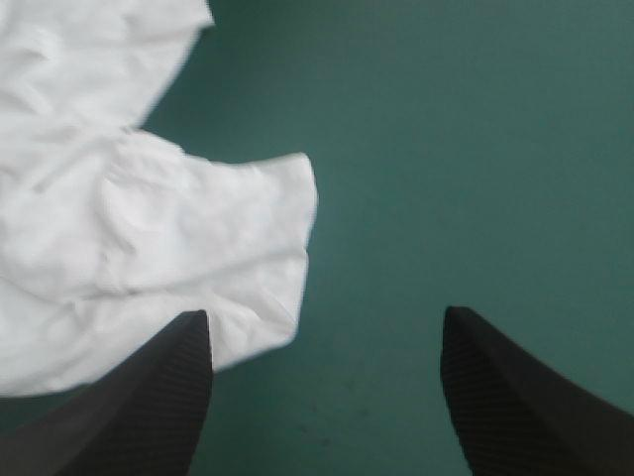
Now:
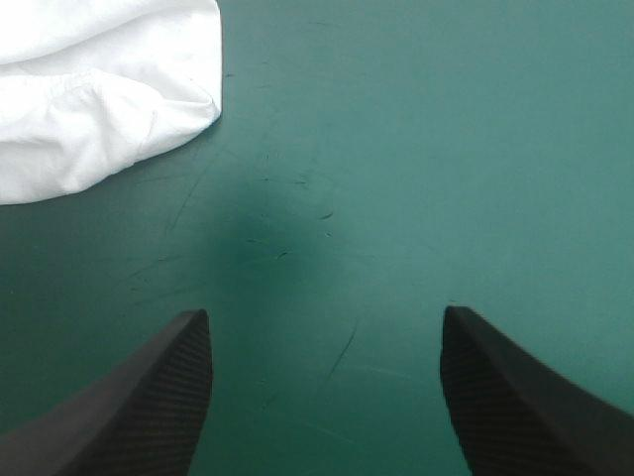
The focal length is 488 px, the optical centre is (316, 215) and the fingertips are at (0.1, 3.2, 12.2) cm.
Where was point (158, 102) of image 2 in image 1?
[256, 322]
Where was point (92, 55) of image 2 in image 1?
[215, 284]
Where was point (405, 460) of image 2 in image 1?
out of view
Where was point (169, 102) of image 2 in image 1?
[264, 323]
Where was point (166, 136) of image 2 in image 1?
[259, 348]
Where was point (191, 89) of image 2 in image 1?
[280, 313]
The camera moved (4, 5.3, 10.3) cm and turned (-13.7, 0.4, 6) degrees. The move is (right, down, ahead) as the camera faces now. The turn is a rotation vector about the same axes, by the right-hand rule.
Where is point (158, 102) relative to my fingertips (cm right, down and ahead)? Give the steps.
Same point in image 1: (256, 322)
Lens distortion: small
Corrected for the turn = (256, 322) rotated by (13.7, -0.4, -6) degrees = (259, 210)
Disparity in y = 210 - 102 = 108 px
Pixels from centre = 210 - 215 = -5 px
Depth = (focal length × move down - pixels from centre × move ahead) / disparity = (488 × 5.3 - (-5) × 10.3) / 108 = (2586.4 - (-51.5)) / 108 = 2637.9 / 108 = 24.4 cm
Right of the camera = (x - centre x) × depth / focal length = (158 - 316) × 24.4 / 488 = -7.9 cm
Down from the camera = (y - centre y) × depth / focal length = (102 - 215) × 24.4 / 488 = -5.6 cm
From the fingertips = (right, down, depth) - fingertips = (-7.9, -5.6, 24.4) - (0.1, 3.2, 12.2) = (-8.0, -8.8, 12.2) cm
Is that point where the fingertips would close? no
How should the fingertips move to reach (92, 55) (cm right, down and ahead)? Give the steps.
Same point in image 1: (215, 284)
Lens distortion: small
Corrected for the turn = (215, 284) rotated by (13.7, -0.4, -6) degrees = (214, 177)
Disparity in x = 214 - 92 = 122 px
Pixels from centre = 214 - 316 = -102 px
Depth = (focal length × move right - pixels from centre × move ahead) / disparity = (488 × 4 - (-102) × 10.3) / 122 = (1952 - (-1050.6)) / 122 = 3002.6 / 122 = 24.6 cm
Right of the camera ≈ -11.1 cm
Down from the camera ≈ -8.0 cm
From the fingertips = (right, down, depth) - fingertips = (-11.1, -8.0, 24.6) - (0.1, 3.2, 12.2) = (-11.2, -11.2, 12.4) cm
Is that point where the fingertips would close? no
